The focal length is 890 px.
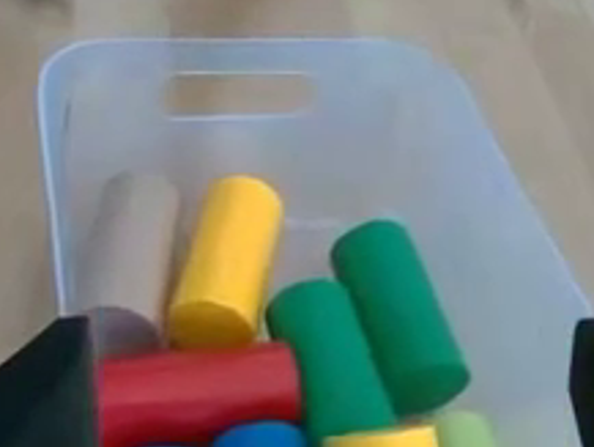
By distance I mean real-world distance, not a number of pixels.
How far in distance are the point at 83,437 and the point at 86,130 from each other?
219 millimetres

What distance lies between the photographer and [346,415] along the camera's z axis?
0.258 metres

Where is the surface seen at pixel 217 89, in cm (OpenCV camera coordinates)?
(-3.0, -5.0, 33.0)

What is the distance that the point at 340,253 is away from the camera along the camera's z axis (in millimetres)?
316

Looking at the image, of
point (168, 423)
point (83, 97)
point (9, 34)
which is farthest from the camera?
point (9, 34)

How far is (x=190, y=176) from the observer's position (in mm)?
325

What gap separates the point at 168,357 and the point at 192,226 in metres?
0.071

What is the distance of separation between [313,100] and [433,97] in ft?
0.152

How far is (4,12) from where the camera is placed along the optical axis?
1.355ft

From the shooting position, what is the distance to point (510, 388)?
0.289 m

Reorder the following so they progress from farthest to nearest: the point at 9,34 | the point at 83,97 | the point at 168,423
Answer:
the point at 9,34 > the point at 83,97 > the point at 168,423

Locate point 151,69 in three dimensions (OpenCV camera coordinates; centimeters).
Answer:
(-4.8, -5.1, 29.2)

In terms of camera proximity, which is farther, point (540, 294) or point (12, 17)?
point (12, 17)

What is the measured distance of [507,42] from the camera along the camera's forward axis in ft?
1.563

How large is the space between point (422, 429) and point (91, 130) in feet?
0.491

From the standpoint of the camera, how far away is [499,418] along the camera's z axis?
11.58 inches

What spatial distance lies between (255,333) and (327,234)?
80 millimetres

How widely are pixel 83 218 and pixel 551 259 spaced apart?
0.159 m

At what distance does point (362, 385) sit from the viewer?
26.6cm

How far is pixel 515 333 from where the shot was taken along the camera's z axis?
0.925 ft

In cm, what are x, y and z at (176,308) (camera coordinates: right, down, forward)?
(-3.8, 2.6, 27.7)

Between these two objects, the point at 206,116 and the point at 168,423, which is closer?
the point at 168,423

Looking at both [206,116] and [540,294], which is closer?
[540,294]
